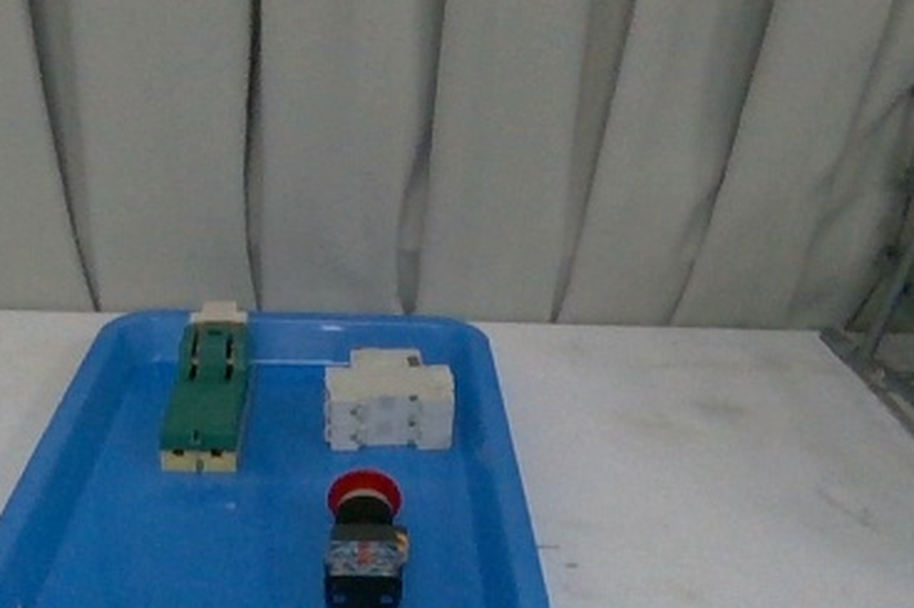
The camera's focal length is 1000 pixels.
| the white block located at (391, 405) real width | 73 millimetres |
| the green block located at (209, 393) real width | 46 millimetres |
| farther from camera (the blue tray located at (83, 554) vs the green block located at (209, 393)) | the green block |
